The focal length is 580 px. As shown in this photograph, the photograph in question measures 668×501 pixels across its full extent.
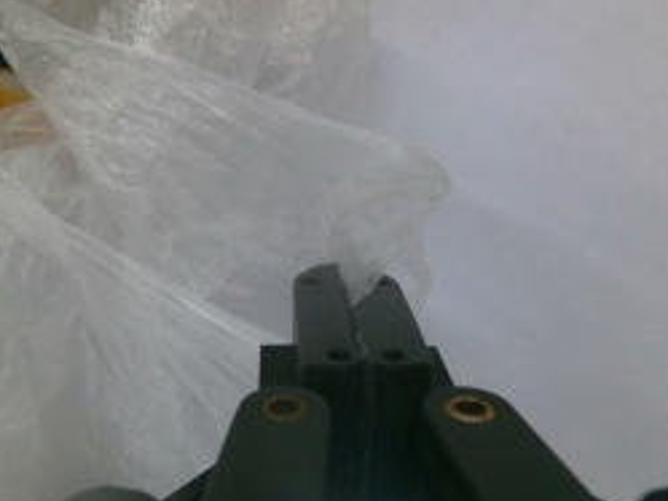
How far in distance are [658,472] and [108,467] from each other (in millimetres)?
132

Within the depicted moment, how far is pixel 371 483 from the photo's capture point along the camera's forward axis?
80mm

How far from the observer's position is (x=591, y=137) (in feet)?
0.657

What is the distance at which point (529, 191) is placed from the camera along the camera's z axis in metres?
0.189

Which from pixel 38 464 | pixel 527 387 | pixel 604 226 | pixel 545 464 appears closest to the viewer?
pixel 545 464

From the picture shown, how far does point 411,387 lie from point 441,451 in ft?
0.052

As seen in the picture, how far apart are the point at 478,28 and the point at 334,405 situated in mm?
192

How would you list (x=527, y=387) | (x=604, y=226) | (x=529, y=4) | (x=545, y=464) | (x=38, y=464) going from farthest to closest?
(x=529, y=4), (x=604, y=226), (x=527, y=387), (x=38, y=464), (x=545, y=464)

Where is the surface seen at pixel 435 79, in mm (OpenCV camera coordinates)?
(36, -62, 217)

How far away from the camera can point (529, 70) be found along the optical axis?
0.218m

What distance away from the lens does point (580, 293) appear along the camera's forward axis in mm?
170

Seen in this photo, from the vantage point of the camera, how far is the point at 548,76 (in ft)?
0.710

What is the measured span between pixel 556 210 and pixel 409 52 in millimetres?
84

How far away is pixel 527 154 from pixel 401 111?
0.147 feet

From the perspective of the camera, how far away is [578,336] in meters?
0.163

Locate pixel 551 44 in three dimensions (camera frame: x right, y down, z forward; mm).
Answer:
(80, -76, 225)

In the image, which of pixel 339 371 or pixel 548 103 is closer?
pixel 339 371

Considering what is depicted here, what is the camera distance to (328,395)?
0.266 feet

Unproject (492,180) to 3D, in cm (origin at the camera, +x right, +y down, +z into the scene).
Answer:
(5.0, -2.2, 19.2)

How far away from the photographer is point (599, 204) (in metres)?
0.186

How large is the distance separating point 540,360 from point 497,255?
0.034m

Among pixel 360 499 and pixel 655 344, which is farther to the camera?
pixel 655 344

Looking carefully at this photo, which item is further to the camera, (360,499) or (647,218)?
(647,218)
